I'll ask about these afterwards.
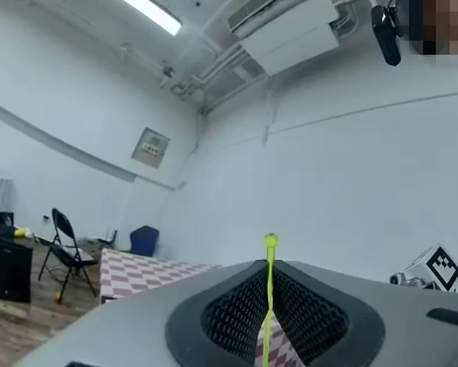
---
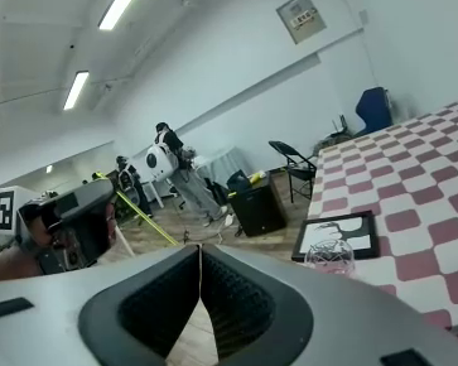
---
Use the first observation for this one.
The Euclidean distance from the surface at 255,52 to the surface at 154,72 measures 1.99 metres.
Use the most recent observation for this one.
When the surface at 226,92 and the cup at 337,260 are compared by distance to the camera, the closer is the cup at 337,260.
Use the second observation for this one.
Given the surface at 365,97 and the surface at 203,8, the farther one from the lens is the surface at 203,8.
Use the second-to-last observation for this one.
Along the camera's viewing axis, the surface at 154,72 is 2.68 metres out.
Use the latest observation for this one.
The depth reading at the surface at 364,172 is 0.66 metres.
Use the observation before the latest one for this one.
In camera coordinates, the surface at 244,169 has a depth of 1.83 metres.
